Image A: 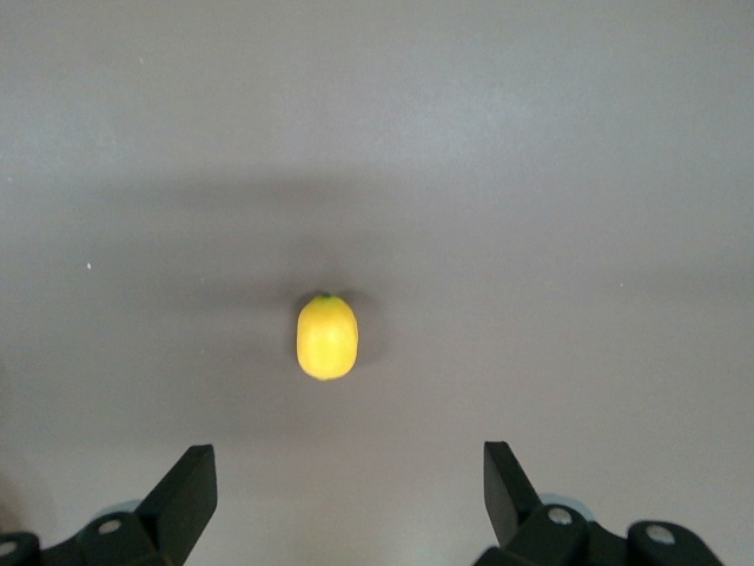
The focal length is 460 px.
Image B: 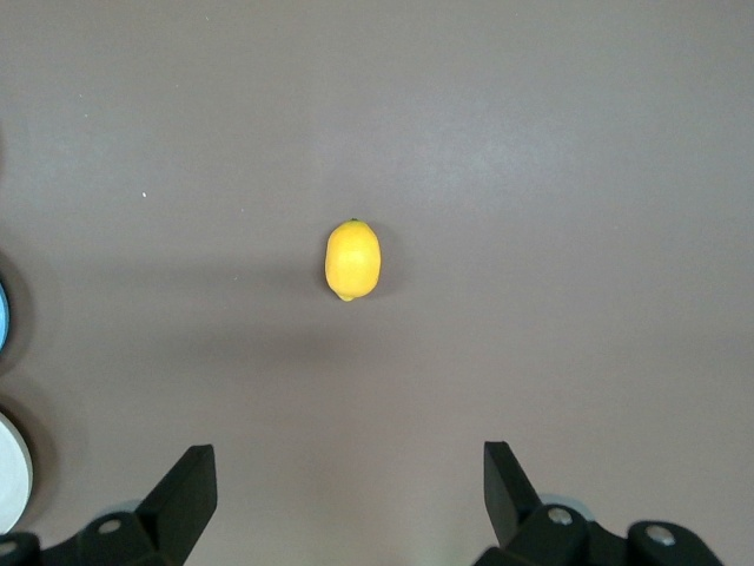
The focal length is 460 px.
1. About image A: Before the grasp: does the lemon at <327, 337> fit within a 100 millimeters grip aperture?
Yes.
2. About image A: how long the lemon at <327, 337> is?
About 86 millimeters.
